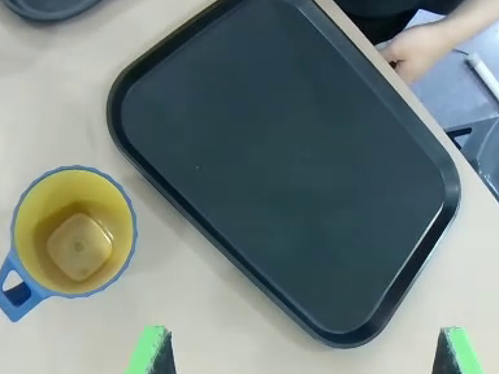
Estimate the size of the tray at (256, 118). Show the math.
Real span ≈ 34.5 cm
Edge pixels: (173, 33), (415, 275)
Apparent span = √((415 - 173)² + (275 - 33)²) = 342 px
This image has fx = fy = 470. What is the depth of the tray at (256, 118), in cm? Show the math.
Depth = focal length × real span / apparent span = 470 × 34.5 / 342 = 47.4 cm
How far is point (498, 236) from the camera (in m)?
0.575
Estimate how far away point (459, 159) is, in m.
0.562
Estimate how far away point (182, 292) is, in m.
0.393
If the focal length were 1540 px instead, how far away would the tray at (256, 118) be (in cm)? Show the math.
Depth = focal length × real span / apparent span = 1540 × 34.5 / 342 = 155.4 cm
